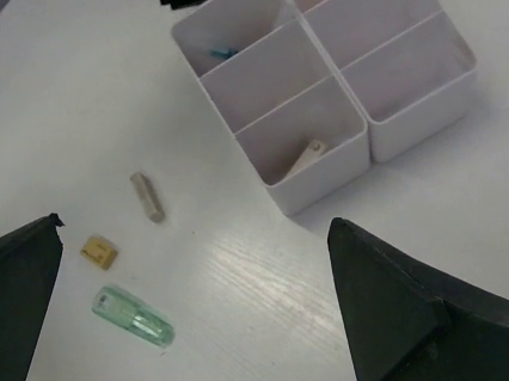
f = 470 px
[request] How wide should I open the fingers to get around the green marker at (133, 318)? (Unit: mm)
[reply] 29 millimetres
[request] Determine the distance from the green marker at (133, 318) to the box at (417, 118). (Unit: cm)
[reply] 30 centimetres
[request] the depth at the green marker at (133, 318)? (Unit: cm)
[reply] 42 centimetres
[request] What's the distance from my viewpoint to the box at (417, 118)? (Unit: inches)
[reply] 15 inches
